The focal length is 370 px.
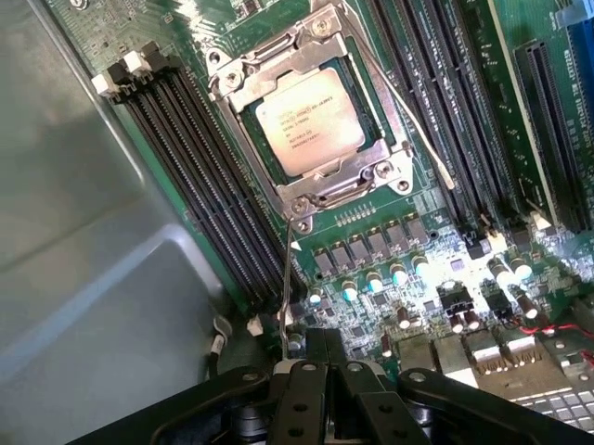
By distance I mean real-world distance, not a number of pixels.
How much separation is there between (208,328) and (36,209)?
0.347 ft

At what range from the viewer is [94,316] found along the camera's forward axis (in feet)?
0.46

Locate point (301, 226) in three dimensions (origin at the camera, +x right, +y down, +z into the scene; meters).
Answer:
(0.003, 0.000, 0.201)

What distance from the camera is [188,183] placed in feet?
0.66

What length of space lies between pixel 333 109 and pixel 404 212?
6.4cm

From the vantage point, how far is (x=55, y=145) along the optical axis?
0.500 ft

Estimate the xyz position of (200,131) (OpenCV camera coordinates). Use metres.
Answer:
(-0.050, -0.049, 0.188)

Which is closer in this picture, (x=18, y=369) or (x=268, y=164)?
(x=18, y=369)

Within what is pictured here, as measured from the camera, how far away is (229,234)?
8.05 inches

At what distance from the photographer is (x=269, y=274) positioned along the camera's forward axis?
0.696 feet

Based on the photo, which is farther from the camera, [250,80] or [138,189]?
[138,189]

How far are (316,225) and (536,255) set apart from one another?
0.12m

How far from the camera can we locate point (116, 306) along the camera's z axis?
151 mm

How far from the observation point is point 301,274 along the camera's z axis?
21.2cm

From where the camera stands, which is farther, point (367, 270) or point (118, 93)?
point (367, 270)

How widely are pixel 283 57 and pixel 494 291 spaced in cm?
16.3

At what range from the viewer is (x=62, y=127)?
0.16 meters
